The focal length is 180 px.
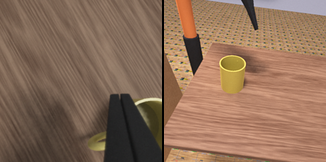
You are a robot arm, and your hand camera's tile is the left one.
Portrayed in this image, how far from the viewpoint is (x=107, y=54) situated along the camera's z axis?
33.6cm

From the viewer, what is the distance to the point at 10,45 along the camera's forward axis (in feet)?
1.158

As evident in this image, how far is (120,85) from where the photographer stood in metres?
0.328

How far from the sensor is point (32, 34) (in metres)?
0.352

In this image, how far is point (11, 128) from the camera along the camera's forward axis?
1.105ft

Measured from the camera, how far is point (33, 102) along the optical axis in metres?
0.338

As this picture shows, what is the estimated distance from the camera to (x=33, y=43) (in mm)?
350

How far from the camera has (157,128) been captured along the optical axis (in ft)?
1.021

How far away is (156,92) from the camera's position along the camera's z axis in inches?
12.66
